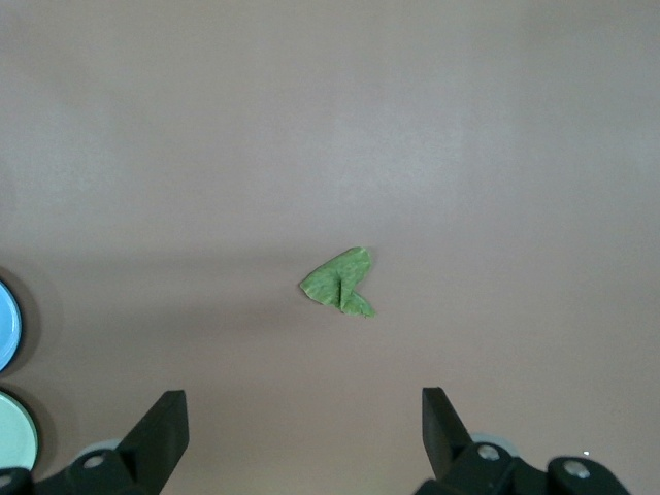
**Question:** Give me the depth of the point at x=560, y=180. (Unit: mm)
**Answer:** About 622 millimeters

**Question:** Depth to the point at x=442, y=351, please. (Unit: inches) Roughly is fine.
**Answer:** About 26 inches

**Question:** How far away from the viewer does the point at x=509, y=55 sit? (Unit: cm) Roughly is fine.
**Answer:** About 60 centimeters

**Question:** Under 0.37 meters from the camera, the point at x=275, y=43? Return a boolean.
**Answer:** False

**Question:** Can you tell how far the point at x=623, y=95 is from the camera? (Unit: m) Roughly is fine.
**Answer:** About 0.61 meters

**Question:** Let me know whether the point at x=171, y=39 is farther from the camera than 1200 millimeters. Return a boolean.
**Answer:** False

